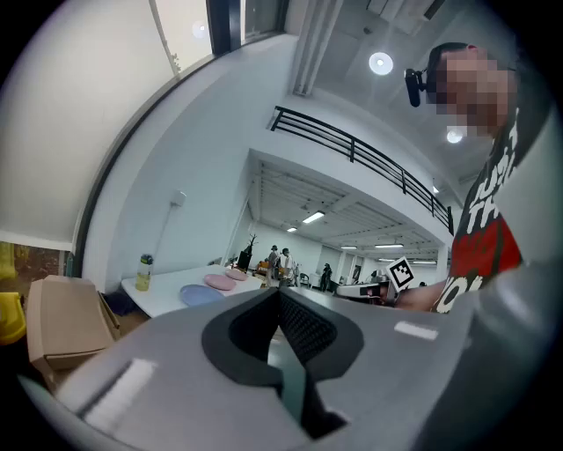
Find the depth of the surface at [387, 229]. 3.333 metres
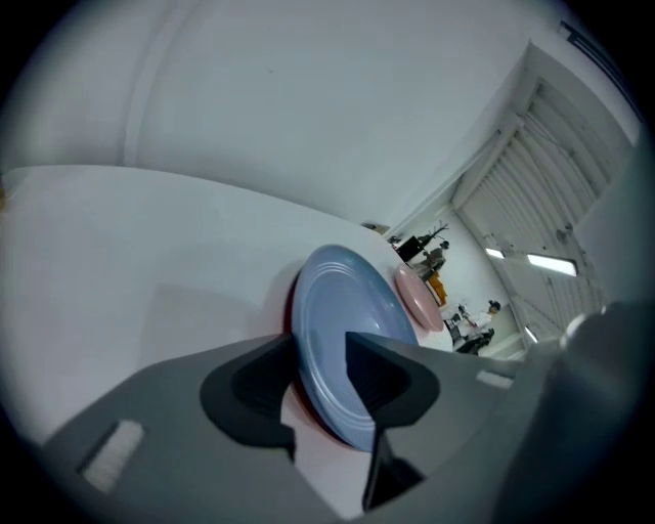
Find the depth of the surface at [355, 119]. 0.318 metres
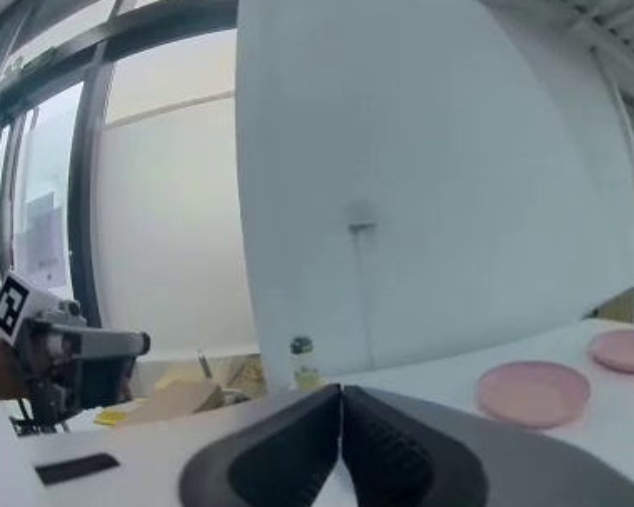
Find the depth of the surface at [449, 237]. 0.800 metres
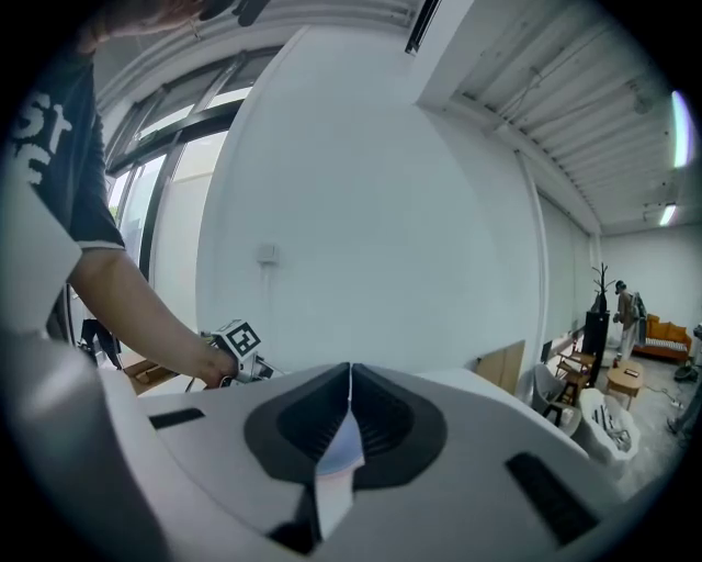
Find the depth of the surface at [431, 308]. 0.765 metres
